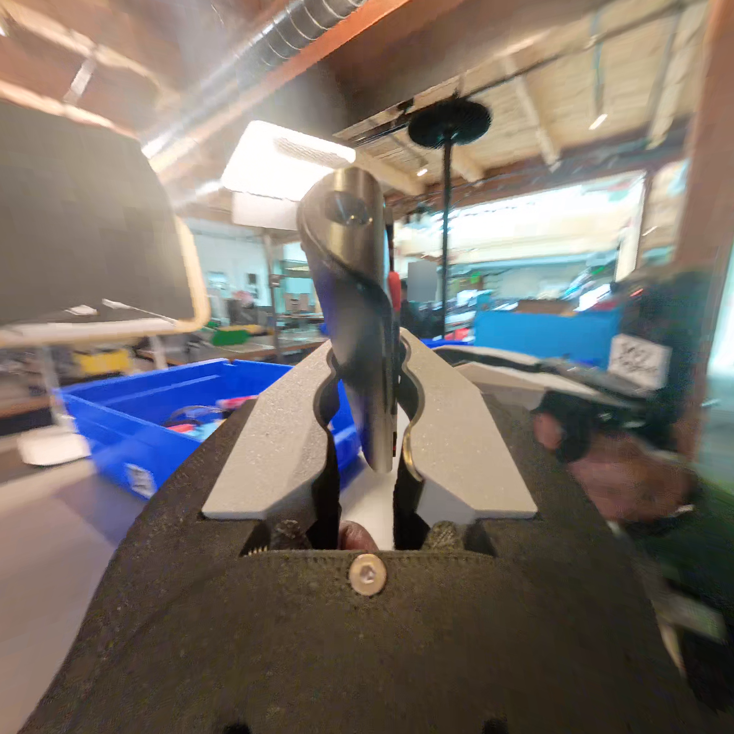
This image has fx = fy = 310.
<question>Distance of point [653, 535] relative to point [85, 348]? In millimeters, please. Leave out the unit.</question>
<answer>2029</answer>
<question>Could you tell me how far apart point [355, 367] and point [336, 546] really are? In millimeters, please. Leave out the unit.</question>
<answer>199</answer>
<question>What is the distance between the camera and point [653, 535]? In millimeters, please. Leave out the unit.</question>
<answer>219</answer>
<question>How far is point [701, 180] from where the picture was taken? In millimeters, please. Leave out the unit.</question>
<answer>1191</answer>
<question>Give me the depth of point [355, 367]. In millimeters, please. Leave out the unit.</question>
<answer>96</answer>
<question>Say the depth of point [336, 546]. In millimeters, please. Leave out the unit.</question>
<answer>237</answer>
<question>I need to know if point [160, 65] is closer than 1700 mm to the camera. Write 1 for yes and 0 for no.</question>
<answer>0</answer>
